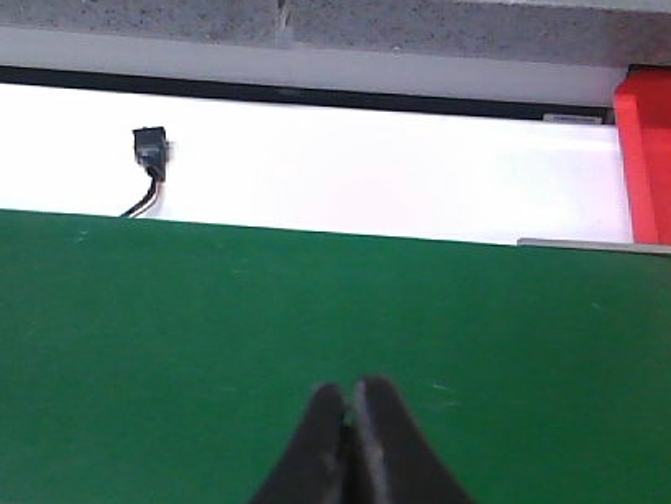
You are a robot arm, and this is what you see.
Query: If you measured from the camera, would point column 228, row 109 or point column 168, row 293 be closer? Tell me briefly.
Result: point column 168, row 293
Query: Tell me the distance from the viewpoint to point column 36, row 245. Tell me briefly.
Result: Estimated at 39.1 centimetres.
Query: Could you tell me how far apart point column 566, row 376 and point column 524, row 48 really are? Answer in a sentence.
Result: That's roughly 23.8 centimetres.
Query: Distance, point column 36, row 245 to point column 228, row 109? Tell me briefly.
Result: Just about 20.9 centimetres.
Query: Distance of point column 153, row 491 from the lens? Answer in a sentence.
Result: I'd say 31.2 centimetres.
